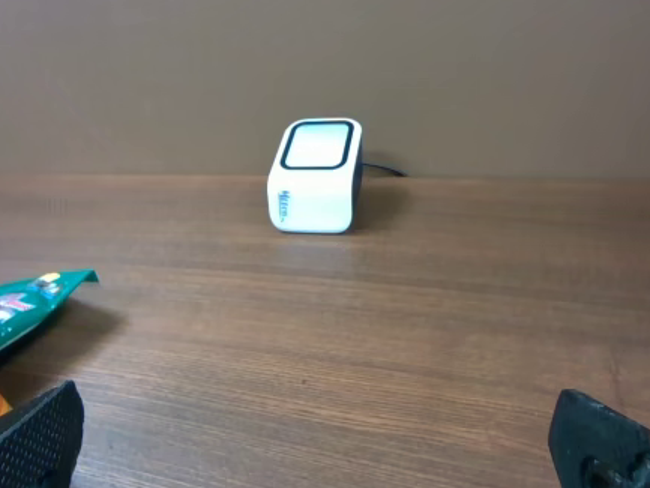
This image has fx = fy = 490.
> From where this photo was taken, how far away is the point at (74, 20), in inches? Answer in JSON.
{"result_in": 25.0}
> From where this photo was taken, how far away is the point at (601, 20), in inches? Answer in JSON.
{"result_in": 19.3}
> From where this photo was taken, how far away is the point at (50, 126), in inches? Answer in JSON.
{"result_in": 29.0}
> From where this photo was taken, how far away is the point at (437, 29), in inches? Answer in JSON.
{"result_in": 21.0}
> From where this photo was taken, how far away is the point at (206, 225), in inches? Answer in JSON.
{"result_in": 22.2}
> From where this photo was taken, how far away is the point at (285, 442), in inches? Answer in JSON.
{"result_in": 11.7}
